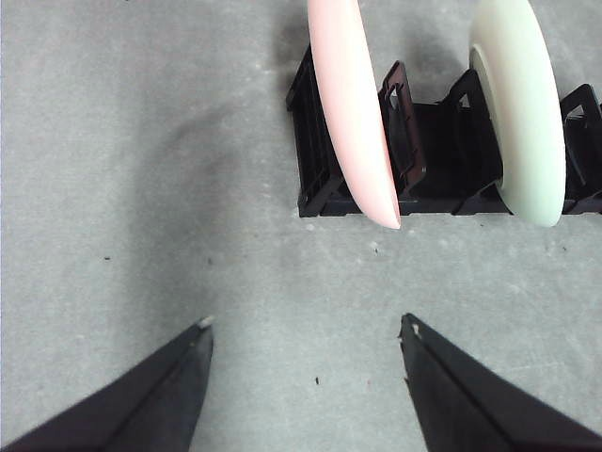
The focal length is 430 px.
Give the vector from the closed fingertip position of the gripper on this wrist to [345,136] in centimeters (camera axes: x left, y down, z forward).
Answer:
(-2.1, -8.2, 12.4)

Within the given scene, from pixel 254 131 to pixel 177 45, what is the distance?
10.6 centimetres

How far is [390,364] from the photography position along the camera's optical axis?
0.350 m

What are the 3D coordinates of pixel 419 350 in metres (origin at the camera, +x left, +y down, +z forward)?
(-0.027, 0.030, 0.104)

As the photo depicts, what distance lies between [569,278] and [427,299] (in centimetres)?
16.8

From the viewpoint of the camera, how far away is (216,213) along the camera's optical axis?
0.349 metres

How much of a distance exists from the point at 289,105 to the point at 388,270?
177 millimetres

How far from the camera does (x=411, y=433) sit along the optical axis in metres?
0.336

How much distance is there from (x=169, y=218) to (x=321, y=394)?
179 mm

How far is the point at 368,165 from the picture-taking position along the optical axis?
24.9 cm

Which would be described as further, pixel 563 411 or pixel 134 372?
pixel 563 411

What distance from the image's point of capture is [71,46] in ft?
1.179

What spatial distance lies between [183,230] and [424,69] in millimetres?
318

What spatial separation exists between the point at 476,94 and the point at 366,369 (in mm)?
253

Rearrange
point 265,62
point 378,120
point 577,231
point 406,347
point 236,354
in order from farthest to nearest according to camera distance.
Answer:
1. point 577,231
2. point 265,62
3. point 236,354
4. point 378,120
5. point 406,347

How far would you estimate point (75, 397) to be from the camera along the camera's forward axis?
0.280m

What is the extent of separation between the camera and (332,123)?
0.822 ft

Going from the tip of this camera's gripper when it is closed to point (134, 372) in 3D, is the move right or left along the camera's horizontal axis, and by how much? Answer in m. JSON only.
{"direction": "left", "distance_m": 0.038}

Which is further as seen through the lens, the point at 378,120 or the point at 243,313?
the point at 243,313

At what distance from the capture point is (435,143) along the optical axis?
1.379 ft

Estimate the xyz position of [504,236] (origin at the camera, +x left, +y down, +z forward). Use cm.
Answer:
(-19.5, 1.0, 42.6)

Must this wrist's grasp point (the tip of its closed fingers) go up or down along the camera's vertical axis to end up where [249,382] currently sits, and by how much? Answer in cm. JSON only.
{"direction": "down", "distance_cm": 8.5}

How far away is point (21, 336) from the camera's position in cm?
28.2

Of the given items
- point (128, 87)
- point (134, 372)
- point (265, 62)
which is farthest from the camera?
point (265, 62)

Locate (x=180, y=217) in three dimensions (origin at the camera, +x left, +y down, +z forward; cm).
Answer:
(10.2, -0.7, 33.9)

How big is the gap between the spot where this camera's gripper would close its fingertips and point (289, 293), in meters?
0.223

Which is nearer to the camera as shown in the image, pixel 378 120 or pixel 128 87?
pixel 378 120
